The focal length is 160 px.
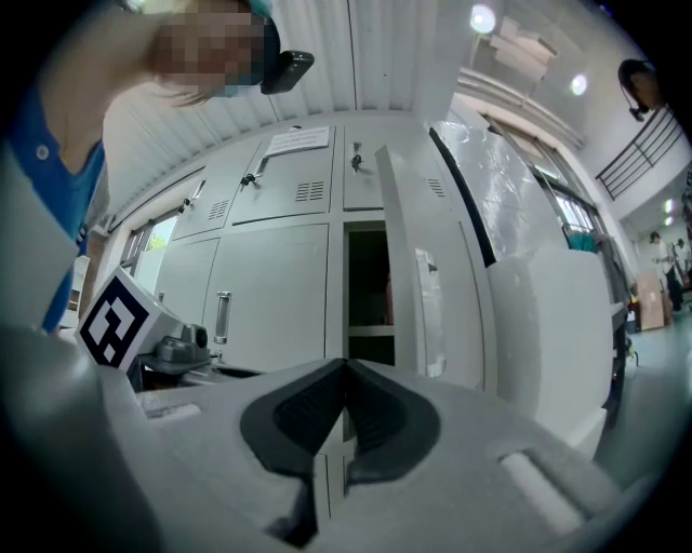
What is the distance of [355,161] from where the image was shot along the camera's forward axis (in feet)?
1.126

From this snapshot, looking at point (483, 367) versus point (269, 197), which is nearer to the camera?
point (483, 367)

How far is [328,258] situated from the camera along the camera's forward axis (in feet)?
1.020

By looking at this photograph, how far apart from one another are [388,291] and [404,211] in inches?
10.72

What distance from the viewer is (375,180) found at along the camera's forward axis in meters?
0.358

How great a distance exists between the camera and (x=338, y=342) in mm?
265

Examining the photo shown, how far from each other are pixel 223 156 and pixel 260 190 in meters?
0.418

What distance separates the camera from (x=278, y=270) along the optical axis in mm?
311

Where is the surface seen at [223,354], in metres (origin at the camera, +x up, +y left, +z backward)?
(-0.158, 0.255, -0.268)

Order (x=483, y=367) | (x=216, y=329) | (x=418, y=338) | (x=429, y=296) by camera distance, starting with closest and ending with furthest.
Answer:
1. (x=418, y=338)
2. (x=429, y=296)
3. (x=483, y=367)
4. (x=216, y=329)

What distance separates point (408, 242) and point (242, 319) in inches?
12.76

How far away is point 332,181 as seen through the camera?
1.222ft

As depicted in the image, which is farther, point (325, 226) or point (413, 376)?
point (325, 226)

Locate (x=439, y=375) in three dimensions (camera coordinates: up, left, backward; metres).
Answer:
(-0.083, -0.077, -0.116)

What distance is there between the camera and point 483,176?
37.5 cm

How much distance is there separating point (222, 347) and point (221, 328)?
3.8cm

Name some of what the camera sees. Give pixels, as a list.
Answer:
- open locker (368, 290)

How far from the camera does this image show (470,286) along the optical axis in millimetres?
267
